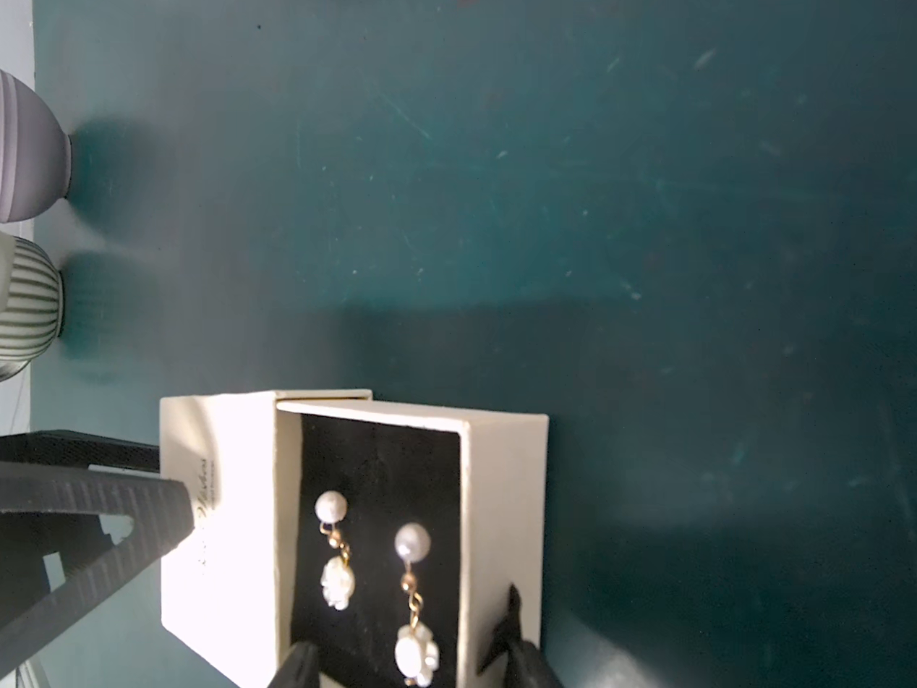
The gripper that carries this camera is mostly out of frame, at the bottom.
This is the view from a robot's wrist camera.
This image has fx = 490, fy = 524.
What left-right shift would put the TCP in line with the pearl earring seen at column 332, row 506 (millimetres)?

left 18 mm

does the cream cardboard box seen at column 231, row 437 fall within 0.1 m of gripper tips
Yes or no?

yes

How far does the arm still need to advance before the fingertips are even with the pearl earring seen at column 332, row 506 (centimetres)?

~4.4 cm

